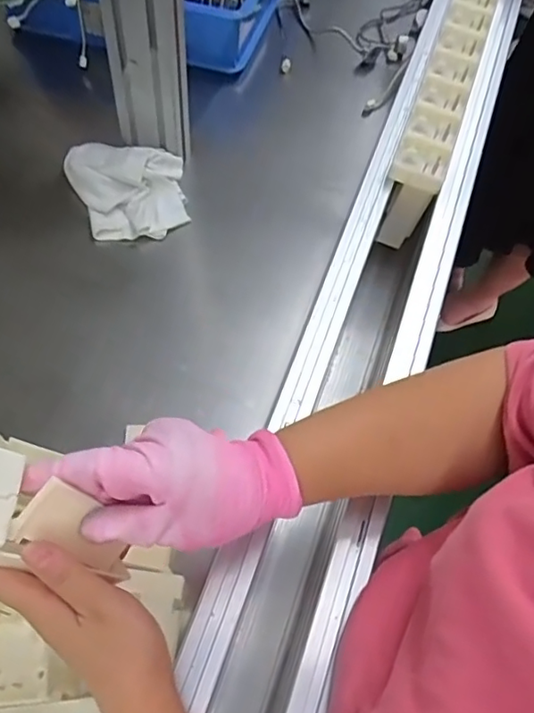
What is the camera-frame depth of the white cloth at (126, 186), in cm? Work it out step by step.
Opposite edges: (64, 172), (182, 172)
Physical span across the line of sight ≈ 14.7 cm
Span in pixels = 182 - 64 = 118 px
Focal length ≈ 570 px
Distance = focal length * physical span / span in pixels = 570 * 14.7 / 118 = 71.0 cm
